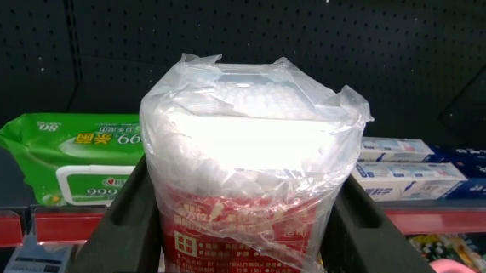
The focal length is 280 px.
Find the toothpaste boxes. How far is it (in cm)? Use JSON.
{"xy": [418, 170], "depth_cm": 42.7}
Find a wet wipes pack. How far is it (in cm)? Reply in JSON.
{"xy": [68, 161], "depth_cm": 25.1}
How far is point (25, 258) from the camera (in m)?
0.610
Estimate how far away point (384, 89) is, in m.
0.634
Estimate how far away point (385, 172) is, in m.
0.405
